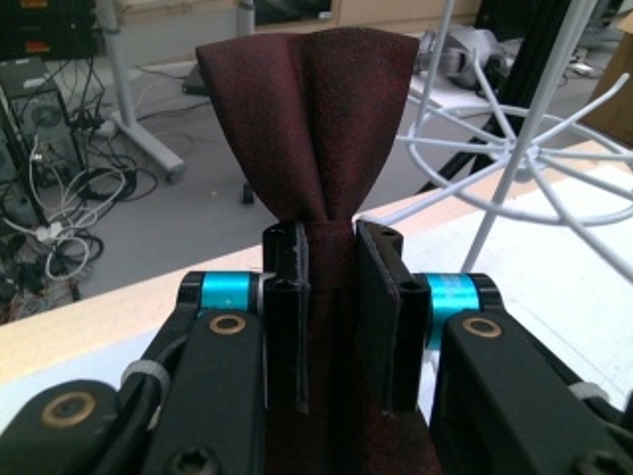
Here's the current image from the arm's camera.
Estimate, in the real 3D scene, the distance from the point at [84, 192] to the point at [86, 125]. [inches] Approx. 18 inches
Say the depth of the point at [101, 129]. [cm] Approx. 176 centimetres
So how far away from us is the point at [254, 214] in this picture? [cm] Approx. 149 centimetres
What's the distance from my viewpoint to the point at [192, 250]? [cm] Approx. 133 centimetres
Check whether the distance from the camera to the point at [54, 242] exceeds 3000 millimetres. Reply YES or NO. NO
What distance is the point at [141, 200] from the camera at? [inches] Approx. 58 inches
